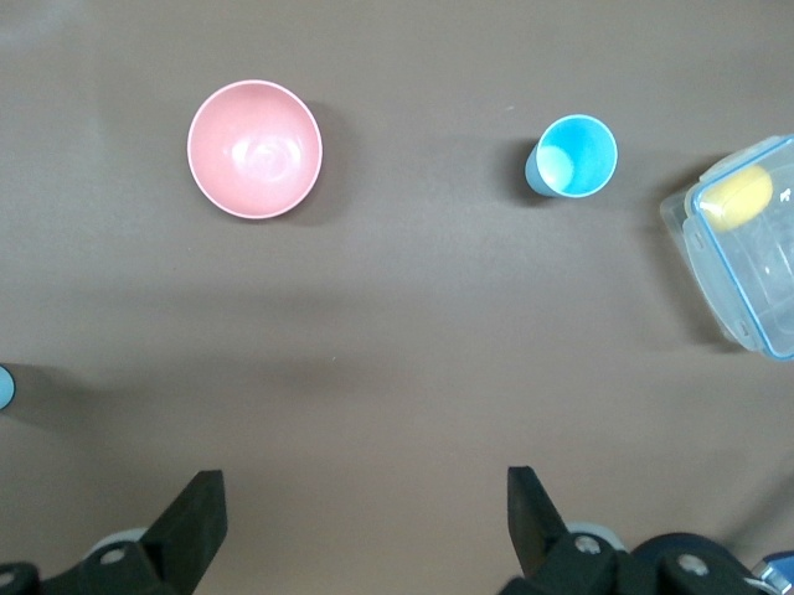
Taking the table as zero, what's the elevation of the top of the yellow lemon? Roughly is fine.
0.08m
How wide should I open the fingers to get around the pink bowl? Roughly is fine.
0.13m
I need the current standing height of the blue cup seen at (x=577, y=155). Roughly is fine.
0.07m
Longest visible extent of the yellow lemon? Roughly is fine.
0.07m
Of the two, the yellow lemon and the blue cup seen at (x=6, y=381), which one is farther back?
The blue cup
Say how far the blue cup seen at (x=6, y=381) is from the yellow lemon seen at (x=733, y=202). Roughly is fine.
0.80m
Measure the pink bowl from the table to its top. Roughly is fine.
0.05m
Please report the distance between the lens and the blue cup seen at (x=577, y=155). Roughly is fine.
0.51m
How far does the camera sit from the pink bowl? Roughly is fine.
0.51m
